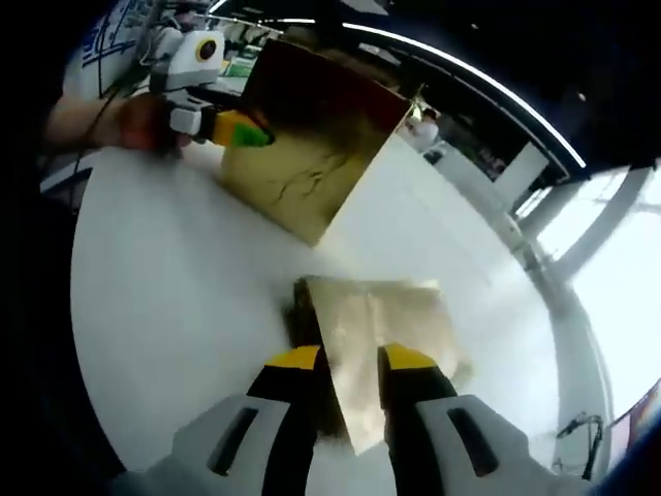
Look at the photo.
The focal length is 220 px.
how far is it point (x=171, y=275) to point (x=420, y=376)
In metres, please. approximately 0.164 metres
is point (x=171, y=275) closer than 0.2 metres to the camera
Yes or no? yes
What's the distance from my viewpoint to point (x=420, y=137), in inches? approximately 98.1 inches
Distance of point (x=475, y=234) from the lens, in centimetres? approximately 60.3 centimetres
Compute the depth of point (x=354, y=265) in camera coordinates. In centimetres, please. approximately 22.7 centimetres
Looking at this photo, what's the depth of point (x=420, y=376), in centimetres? approximately 7.9 centimetres
